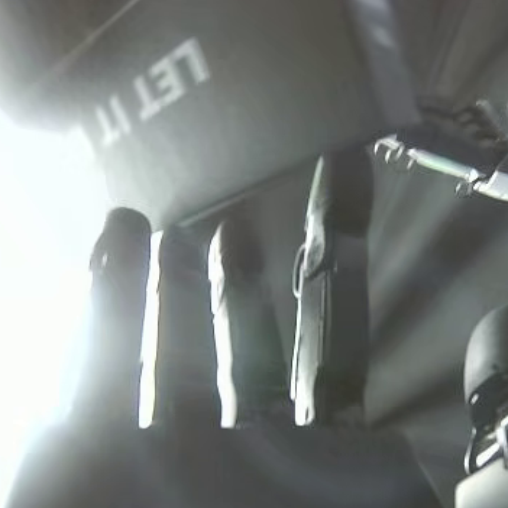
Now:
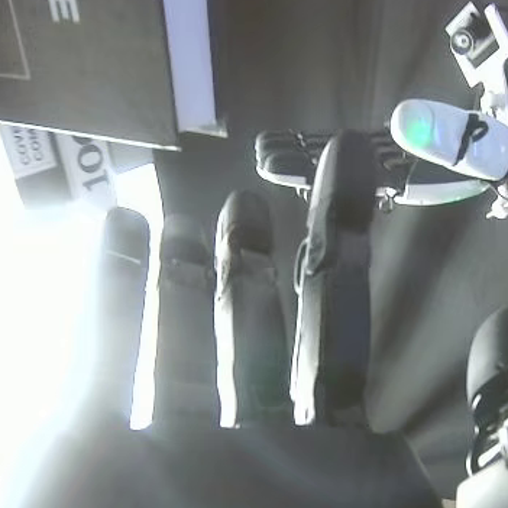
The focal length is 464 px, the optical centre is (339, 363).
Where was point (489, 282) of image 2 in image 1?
[503, 296]
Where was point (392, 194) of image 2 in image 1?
[474, 178]
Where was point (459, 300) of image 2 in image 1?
[468, 306]
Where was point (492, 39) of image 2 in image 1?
out of view
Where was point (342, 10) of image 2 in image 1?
out of view
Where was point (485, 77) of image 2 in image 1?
out of view
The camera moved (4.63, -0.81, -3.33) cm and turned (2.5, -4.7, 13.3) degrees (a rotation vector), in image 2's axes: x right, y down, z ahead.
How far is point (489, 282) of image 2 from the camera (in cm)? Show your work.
Match in image 1: (503, 296)
Lens distortion: small
Corrected for the turn = (503, 296) rotated by (-2.5, 4.7, -13.3) degrees = (527, 273)
Disparity in x = 527 - 489 = 38 px
Pixels from centre = 527 - 339 = 188 px
Depth = (focal length * move right - pixels from centre * move ahead) / disparity = (464 * 4.63 - 188 * (-3.33)) / 38 = (2148.32 - (-626.04)) / 38 = 2774.36 / 38 = 73.0 cm
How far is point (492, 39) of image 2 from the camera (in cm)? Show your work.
Match in image 1: out of view, so can't triangulate
Depth by eye ~ 37.6 cm
